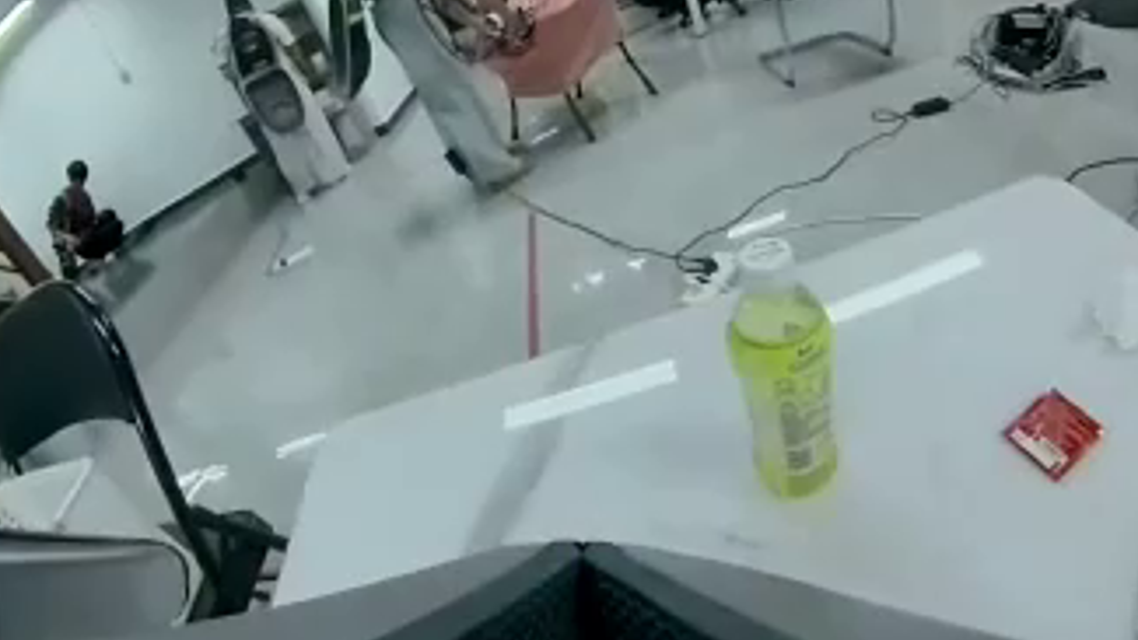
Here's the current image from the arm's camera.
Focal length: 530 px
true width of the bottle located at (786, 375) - 5.6 cm
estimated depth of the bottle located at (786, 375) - 28.9 cm
